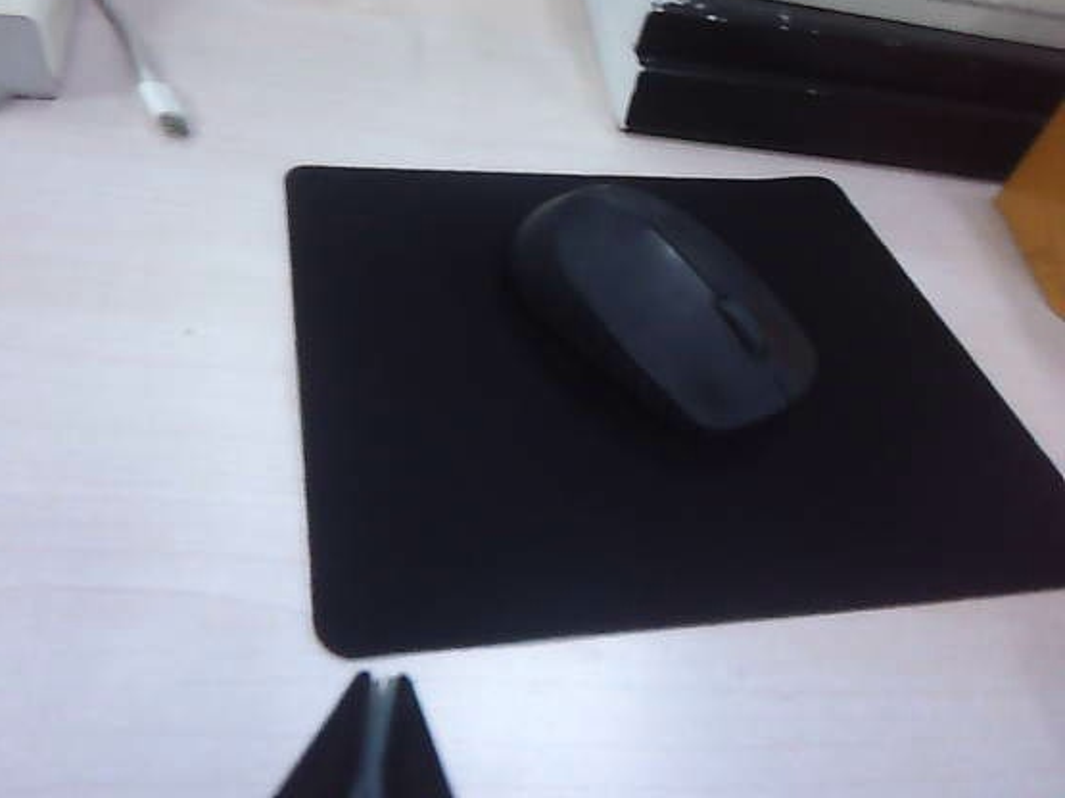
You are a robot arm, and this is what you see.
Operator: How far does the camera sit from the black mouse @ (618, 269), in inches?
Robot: 9.6in.
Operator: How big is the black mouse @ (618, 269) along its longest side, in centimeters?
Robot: Best guess, 9.3cm.
